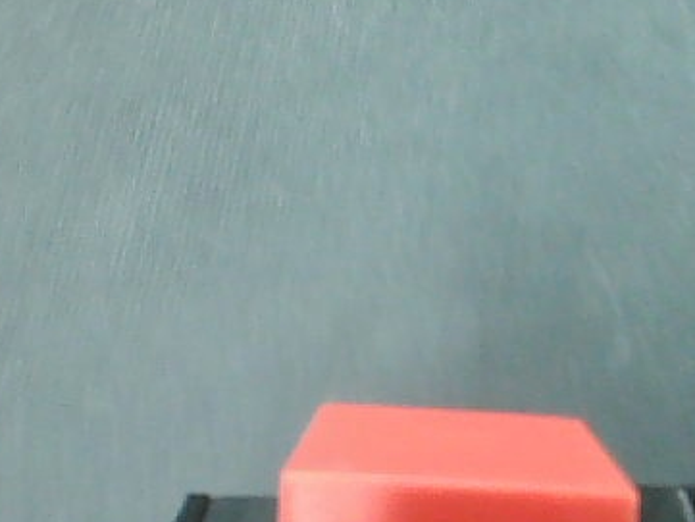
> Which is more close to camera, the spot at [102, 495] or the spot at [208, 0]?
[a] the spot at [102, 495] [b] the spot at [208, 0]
[a] the spot at [102, 495]
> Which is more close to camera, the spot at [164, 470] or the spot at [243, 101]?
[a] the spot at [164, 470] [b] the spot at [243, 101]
[a] the spot at [164, 470]
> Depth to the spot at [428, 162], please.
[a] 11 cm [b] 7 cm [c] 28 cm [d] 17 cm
[c] 28 cm
